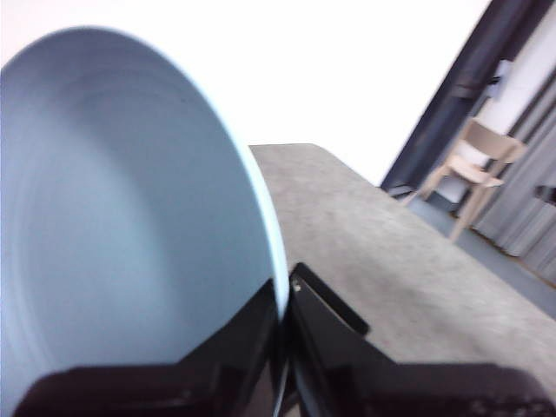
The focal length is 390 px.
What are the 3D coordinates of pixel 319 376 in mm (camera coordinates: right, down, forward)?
(7, 33, 78)

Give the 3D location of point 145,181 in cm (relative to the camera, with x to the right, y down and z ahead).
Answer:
(-6.1, -1.2, 17.3)

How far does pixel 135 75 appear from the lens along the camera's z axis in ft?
0.511

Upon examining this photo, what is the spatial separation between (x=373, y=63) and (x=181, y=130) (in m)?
1.109

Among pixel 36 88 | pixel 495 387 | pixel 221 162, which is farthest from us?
pixel 36 88

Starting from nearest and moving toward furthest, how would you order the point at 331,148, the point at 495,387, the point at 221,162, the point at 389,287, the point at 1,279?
the point at 495,387
the point at 221,162
the point at 1,279
the point at 389,287
the point at 331,148

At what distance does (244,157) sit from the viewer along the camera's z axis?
123 millimetres

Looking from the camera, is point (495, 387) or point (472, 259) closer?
point (495, 387)

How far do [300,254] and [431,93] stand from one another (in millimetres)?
1194

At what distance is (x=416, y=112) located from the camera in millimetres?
1577

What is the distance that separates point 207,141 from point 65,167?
81 millimetres

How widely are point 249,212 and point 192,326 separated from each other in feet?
0.202

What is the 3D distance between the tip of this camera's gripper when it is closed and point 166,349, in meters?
0.071

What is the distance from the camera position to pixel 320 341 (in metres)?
0.087

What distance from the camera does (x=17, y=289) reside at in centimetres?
19.3

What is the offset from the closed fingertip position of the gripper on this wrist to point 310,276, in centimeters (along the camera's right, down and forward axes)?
(3.3, 5.9, 37.0)

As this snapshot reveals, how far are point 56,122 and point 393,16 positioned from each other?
3.588 feet

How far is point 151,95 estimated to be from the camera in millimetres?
157

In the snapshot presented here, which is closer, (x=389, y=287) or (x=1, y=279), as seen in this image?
(x=1, y=279)

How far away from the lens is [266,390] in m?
0.097

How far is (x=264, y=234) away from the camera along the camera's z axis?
0.411 ft

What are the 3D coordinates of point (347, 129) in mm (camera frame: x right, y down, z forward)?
(203, -257, 1265)

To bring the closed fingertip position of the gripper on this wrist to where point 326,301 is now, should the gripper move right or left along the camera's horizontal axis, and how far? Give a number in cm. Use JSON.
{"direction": "right", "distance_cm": 5.1}

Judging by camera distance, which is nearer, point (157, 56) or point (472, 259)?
point (157, 56)

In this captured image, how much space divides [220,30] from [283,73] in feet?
0.714

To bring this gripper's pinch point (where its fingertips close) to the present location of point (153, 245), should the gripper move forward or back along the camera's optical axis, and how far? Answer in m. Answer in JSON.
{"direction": "forward", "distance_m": 0.043}

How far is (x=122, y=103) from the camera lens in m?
0.165
